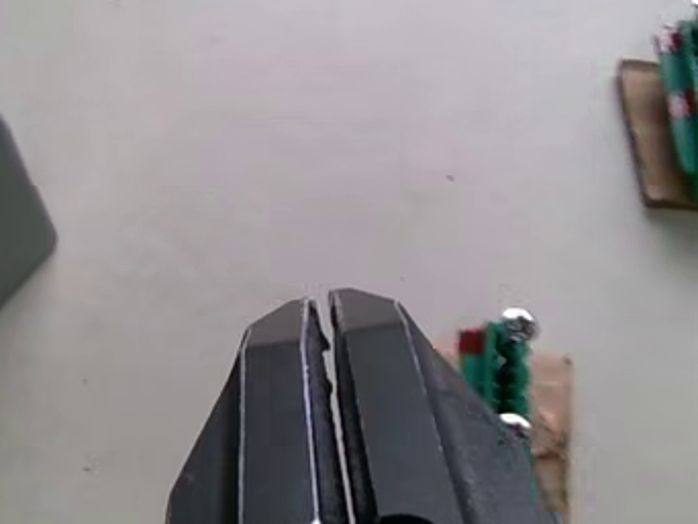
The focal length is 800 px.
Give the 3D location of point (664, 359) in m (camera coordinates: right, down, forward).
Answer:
(0.060, 0.019, 0.159)

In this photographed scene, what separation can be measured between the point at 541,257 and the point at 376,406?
0.105 metres

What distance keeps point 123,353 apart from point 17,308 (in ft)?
0.087

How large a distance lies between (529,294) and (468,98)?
0.053 meters

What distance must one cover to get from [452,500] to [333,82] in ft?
0.465

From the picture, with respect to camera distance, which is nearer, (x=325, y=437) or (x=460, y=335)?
(x=325, y=437)

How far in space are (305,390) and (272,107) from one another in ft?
0.395

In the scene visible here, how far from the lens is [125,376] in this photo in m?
0.157

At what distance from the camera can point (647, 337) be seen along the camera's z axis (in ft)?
0.531

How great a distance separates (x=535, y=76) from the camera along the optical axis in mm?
196

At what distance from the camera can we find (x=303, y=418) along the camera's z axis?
0.075 meters

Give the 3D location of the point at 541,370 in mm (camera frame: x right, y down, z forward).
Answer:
(36, 21, 156)

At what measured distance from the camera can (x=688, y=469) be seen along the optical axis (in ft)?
0.485

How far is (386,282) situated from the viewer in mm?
165

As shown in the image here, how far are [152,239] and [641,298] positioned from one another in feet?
0.335

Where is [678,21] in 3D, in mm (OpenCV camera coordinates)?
(82, -60, 208)

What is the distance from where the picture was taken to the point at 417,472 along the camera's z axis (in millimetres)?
68

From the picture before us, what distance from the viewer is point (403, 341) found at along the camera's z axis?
0.081 m

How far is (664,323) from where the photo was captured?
6.45 inches

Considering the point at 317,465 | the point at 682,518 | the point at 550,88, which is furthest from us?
the point at 550,88

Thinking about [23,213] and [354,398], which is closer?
[354,398]

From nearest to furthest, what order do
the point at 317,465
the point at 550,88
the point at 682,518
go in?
1. the point at 317,465
2. the point at 682,518
3. the point at 550,88
